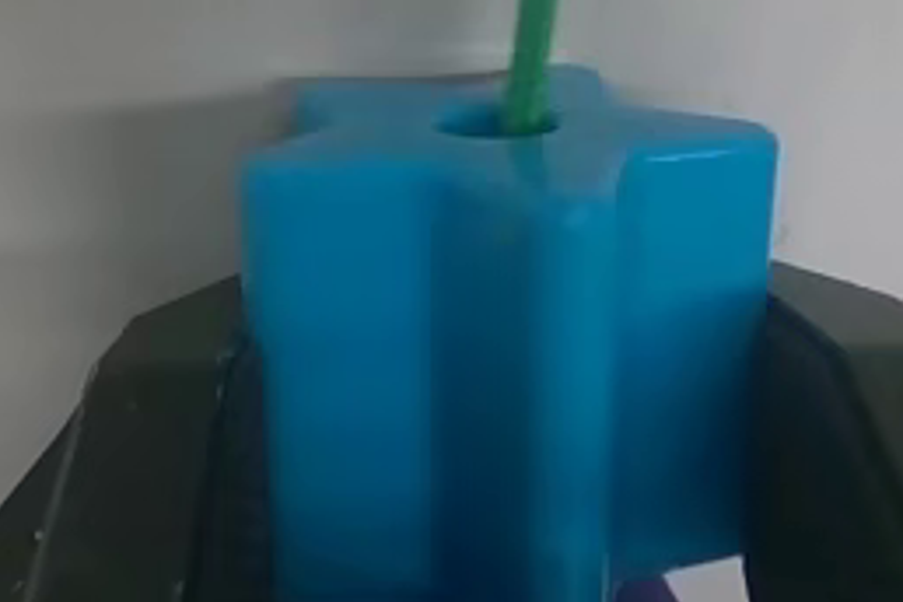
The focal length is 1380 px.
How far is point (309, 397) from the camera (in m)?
0.084
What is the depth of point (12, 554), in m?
0.068
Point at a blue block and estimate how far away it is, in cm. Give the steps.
Location: (502, 327)
Edges: (265, 356), (746, 393)
Size in the image = sqrt((746 - 265)^2 + (393 - 356)^2) = 482 px
Actual size ≈ 3.0 cm
Depth = focal length * actual size / size in the image = 1380 * 3.0 / 482 = 8.6 cm
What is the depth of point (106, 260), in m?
0.107
